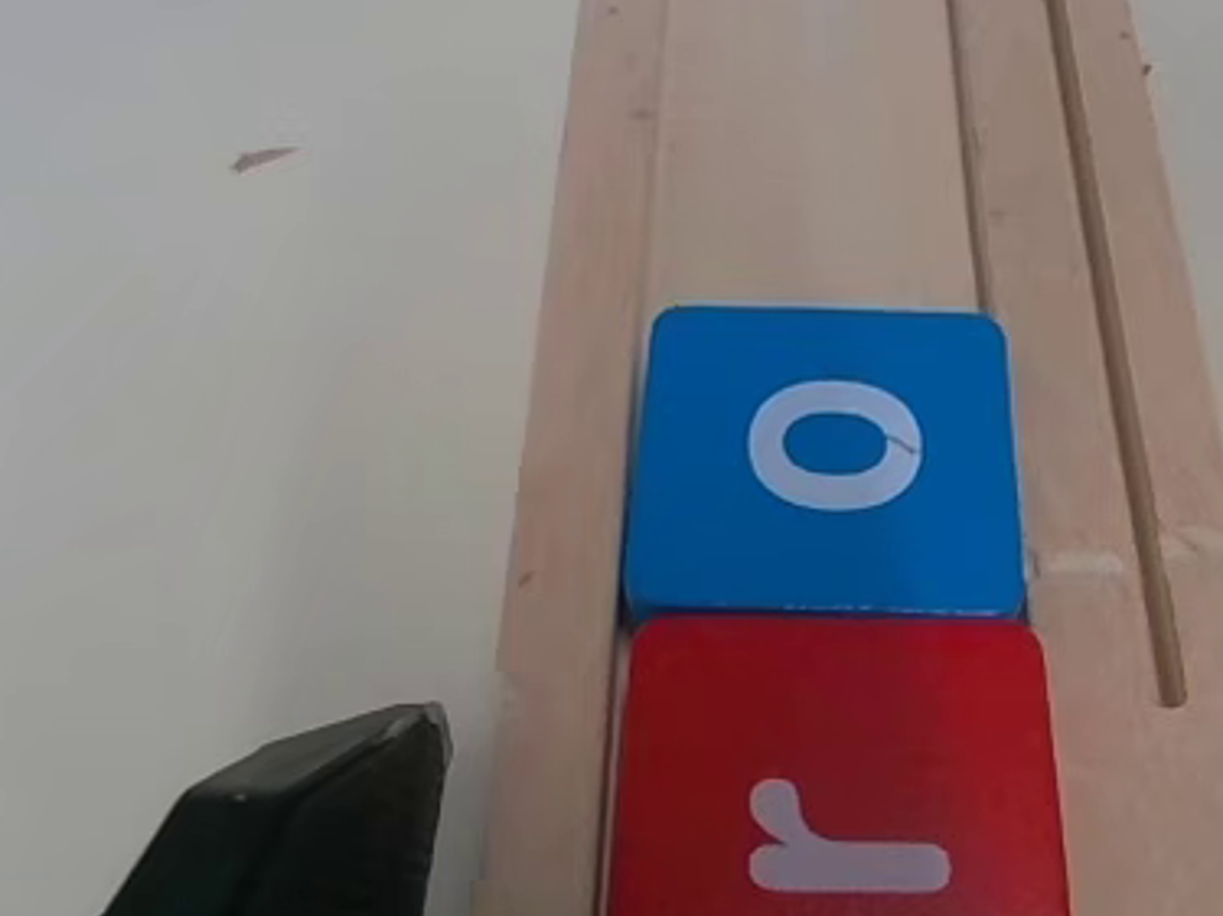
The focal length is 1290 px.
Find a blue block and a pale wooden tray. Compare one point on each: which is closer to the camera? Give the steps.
Blue block: pixel (823, 448), depth ≈ 9.6 cm
Pale wooden tray: pixel (859, 79), depth ≈ 13.0 cm
Depths: 9.6 < 13.0
Answer: blue block
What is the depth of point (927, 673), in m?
0.088
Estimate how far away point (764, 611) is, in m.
0.090
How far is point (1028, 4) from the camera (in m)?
0.134
